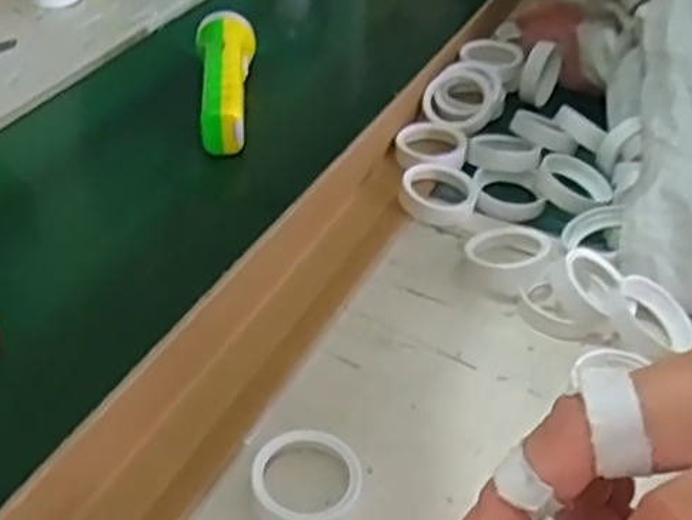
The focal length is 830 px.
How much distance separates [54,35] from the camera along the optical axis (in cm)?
82.6

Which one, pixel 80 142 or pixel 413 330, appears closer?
pixel 413 330

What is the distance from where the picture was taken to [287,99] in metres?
1.390

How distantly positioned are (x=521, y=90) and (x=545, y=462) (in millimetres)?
548

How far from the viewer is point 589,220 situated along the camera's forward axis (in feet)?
1.835

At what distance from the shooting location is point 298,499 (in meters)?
0.399

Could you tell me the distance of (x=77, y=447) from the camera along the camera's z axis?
0.359 m

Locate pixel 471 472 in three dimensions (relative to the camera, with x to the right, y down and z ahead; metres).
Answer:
(0.063, 0.106, 0.419)

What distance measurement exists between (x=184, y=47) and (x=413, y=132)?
0.302 meters

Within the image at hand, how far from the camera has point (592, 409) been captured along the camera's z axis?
0.649 ft

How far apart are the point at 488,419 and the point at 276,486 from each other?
0.121 metres

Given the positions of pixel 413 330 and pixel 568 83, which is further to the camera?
pixel 568 83

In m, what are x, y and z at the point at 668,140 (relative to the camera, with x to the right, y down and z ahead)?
(0.203, -0.075, 0.536)

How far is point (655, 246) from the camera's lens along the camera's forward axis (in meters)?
0.509

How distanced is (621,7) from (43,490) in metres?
0.583

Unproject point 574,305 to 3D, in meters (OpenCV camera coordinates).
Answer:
(0.130, 0.026, 0.483)

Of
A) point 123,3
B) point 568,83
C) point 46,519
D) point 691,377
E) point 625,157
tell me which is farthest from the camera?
point 123,3

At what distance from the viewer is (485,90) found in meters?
0.666

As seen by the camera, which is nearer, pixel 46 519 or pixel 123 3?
pixel 46 519

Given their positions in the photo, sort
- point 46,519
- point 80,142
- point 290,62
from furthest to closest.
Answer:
point 290,62
point 80,142
point 46,519

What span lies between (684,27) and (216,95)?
0.340 m

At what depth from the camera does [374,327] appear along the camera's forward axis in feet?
1.618

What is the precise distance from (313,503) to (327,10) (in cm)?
104.2
